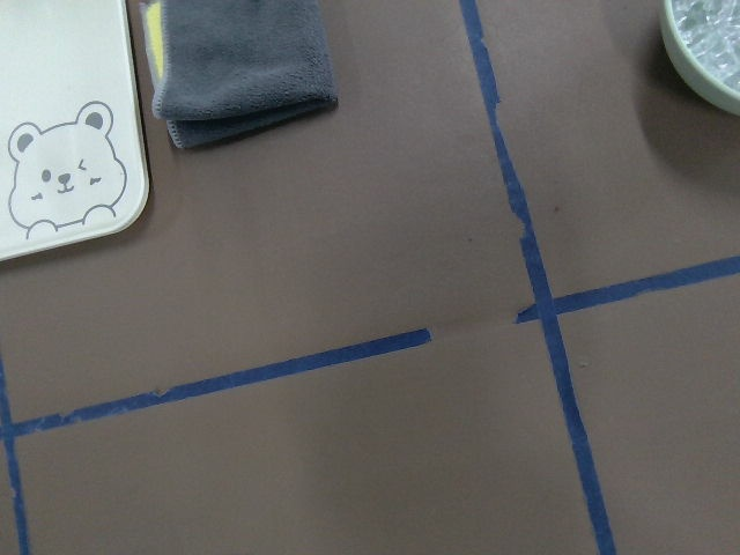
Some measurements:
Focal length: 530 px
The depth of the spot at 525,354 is 13 inches.
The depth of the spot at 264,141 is 15 inches.
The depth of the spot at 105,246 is 15 inches.
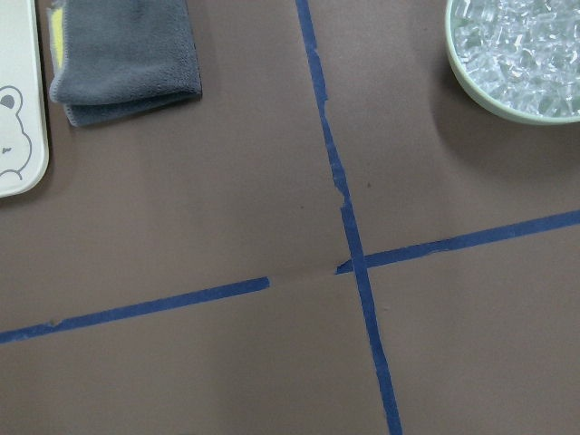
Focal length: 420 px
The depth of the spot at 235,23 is 14 inches.
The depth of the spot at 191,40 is 14 inches.
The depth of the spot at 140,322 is 14 inches.
